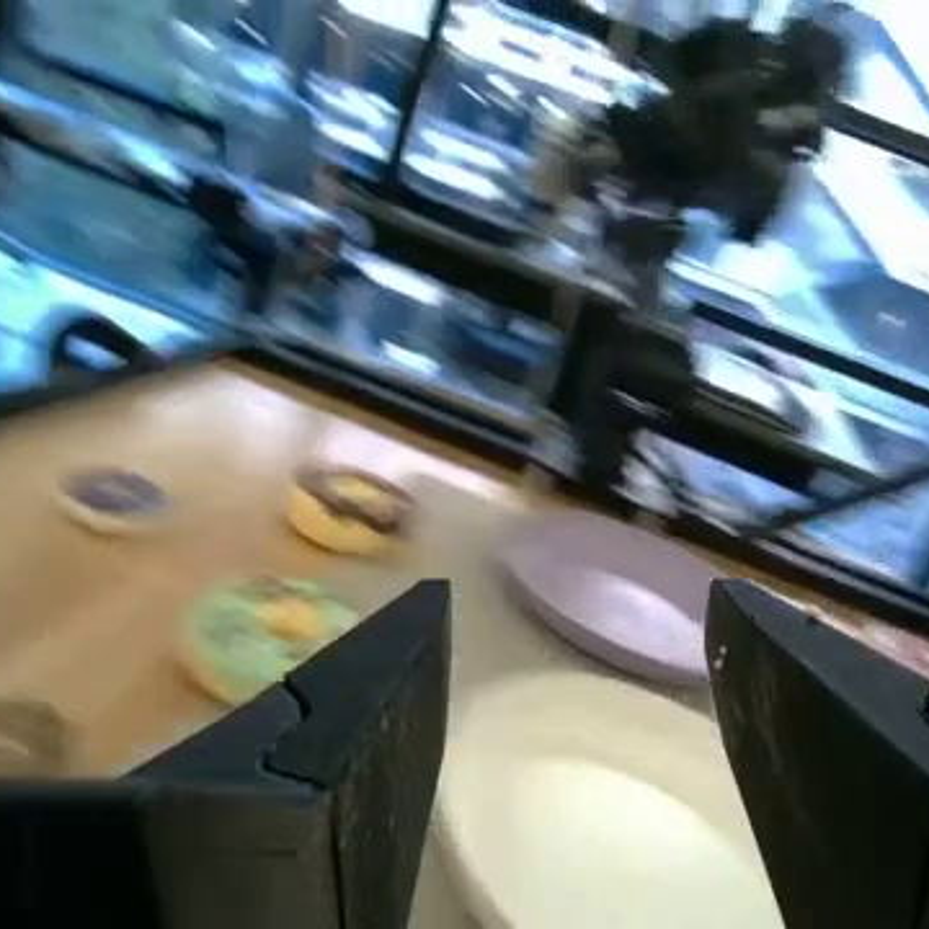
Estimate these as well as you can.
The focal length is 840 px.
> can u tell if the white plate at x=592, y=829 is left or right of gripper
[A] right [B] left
[A]
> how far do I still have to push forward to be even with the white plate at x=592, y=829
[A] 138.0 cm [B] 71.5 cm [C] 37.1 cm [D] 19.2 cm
[D]
